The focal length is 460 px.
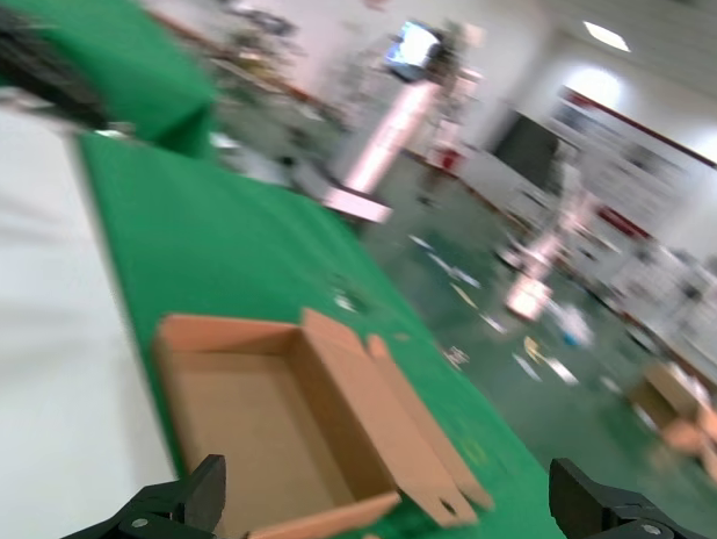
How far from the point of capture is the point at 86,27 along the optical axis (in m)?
1.228

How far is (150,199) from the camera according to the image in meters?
0.734

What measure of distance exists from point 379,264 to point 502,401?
1.325m

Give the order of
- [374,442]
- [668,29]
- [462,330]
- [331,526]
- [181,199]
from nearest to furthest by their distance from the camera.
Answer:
[331,526], [374,442], [181,199], [462,330], [668,29]

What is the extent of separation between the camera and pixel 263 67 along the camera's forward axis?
5682 millimetres

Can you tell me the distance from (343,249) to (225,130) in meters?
3.165

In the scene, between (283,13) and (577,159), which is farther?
(577,159)

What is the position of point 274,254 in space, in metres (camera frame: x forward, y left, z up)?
(0.827, 0.152, 0.026)

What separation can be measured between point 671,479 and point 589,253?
3.439 metres

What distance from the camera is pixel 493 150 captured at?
629.9 centimetres

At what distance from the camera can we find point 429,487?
20.40 inches

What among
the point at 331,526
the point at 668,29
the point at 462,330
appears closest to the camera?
the point at 331,526

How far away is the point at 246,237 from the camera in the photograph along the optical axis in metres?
0.819

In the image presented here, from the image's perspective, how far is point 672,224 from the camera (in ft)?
18.365

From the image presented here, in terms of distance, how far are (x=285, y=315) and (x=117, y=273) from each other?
0.239m

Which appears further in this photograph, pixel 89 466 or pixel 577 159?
pixel 577 159

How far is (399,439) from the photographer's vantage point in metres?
0.552

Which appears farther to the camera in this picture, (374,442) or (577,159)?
(577,159)

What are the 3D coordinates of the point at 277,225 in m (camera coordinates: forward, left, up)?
(0.938, 0.166, 0.089)

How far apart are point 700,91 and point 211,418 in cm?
707.4

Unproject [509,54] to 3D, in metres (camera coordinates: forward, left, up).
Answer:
(6.140, -2.053, 2.921)

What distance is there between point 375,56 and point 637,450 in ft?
17.380

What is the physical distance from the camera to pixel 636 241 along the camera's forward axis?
18.769 feet
